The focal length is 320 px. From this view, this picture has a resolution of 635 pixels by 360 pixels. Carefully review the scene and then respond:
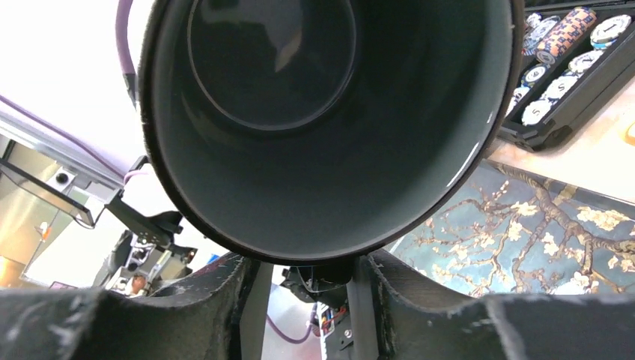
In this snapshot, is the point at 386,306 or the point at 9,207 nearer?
the point at 386,306

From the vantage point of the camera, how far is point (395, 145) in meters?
0.12

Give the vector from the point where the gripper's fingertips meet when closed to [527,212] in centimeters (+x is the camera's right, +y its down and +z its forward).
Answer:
(27.9, 1.9, 27.1)

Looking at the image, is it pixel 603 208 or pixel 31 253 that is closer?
pixel 603 208

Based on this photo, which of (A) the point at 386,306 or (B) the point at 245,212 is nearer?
(A) the point at 386,306

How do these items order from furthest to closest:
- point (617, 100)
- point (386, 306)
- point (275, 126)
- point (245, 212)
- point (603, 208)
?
point (617, 100) → point (603, 208) → point (275, 126) → point (245, 212) → point (386, 306)

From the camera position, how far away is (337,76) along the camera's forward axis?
0.439 feet

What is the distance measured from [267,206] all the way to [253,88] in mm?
49

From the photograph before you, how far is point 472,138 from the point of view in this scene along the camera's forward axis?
0.10m

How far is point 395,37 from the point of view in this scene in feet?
0.38

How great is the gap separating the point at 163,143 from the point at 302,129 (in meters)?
0.07

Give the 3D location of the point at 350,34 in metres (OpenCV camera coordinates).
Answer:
(0.013, -0.059, 0.128)

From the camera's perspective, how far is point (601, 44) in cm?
41.5

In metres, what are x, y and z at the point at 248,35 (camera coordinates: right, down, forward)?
(-0.025, -0.052, 0.114)

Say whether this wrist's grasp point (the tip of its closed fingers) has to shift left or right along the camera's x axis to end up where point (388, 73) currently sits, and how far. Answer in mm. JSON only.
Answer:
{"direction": "right", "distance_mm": 31}

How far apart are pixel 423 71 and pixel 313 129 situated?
0.05 m

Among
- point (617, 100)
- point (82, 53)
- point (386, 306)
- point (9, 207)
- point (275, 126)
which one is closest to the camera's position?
point (386, 306)

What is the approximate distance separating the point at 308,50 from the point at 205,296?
97mm

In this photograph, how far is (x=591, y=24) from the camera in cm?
43.5

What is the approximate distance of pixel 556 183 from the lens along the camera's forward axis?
39.8 cm

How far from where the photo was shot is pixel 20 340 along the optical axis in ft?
0.10

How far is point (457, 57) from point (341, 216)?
60 millimetres

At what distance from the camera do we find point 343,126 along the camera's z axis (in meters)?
0.13

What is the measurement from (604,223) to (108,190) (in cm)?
94.6

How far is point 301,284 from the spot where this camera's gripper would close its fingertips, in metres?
0.42

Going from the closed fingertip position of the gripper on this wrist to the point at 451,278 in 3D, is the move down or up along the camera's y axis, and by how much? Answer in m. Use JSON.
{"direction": "down", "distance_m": 0.117}

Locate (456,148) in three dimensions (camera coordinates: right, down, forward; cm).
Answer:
(4.3, -1.1, 10.1)
